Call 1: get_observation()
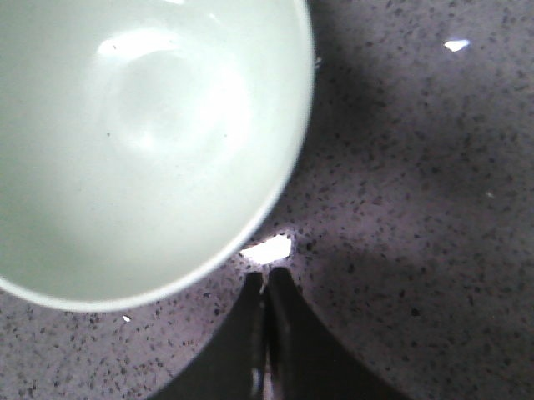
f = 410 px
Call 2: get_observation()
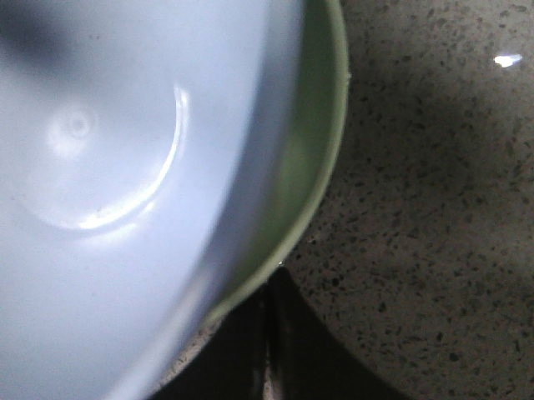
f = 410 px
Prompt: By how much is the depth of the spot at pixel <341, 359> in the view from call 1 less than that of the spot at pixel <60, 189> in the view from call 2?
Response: 2.8 inches

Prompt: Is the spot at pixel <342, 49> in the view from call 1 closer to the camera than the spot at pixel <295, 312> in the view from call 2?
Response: no

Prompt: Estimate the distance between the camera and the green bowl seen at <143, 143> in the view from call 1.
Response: 6.7 inches

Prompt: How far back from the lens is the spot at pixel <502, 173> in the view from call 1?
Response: 5.9 inches

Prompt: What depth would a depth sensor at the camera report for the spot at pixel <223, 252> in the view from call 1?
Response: 4.3 inches

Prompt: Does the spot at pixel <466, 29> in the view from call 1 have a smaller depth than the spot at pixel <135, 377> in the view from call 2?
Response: no

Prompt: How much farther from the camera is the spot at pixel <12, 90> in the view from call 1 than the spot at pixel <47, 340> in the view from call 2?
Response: 1.4 inches

